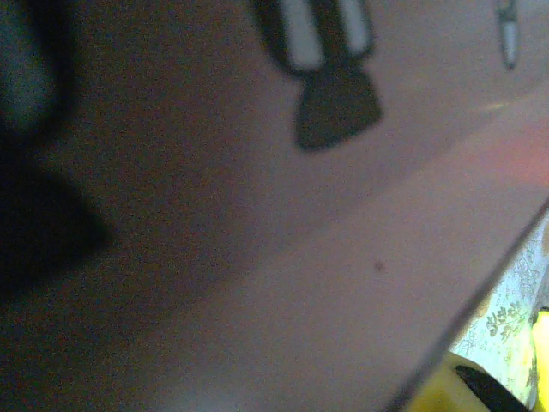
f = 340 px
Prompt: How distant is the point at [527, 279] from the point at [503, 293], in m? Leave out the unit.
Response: 0.067

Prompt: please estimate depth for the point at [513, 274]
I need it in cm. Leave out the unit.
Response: 30.2

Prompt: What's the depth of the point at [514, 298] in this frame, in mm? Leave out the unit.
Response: 311

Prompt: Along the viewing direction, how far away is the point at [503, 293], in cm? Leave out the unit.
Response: 28.9

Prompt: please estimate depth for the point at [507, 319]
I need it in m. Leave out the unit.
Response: 0.304

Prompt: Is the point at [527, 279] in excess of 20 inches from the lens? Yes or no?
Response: no

